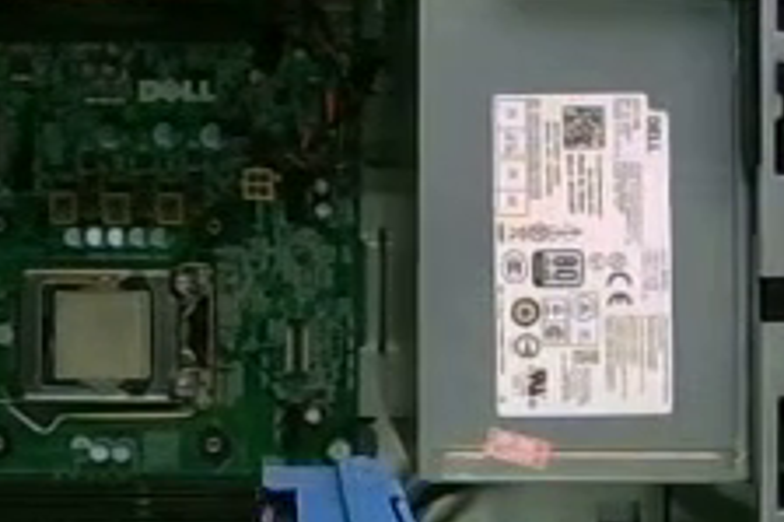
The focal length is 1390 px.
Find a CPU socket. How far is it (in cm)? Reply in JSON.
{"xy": [106, 338], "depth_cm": 47.0}
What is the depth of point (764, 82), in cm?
32.3
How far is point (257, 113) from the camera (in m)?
0.475
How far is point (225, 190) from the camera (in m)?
0.474
